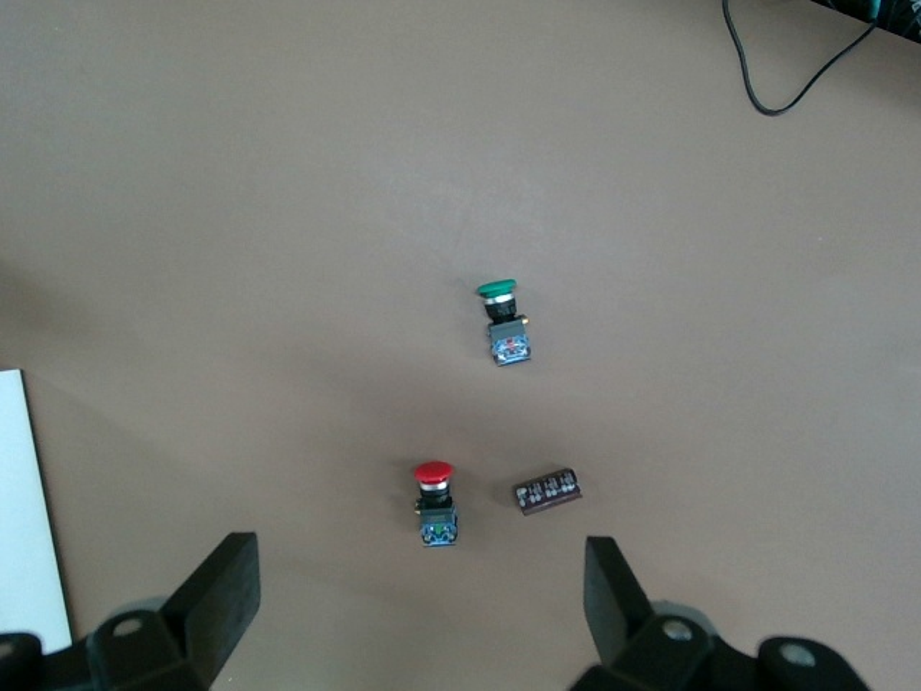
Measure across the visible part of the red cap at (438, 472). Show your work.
True size ≈ 3.7 cm
Opposite edges: (415, 472), (452, 472)
Apparent size = 452 - 415 = 37 px
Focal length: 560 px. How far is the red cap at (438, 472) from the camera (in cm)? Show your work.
Depth = focal length * true size / apparent size = 560 * 3.7 / 37 = 56.0 cm
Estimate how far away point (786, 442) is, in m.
0.56
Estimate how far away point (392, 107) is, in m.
0.54
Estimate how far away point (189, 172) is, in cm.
54.5
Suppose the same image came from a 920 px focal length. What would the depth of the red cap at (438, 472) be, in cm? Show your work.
Depth = focal length * true size / apparent size = 920 * 3.7 / 37 = 92.0 cm
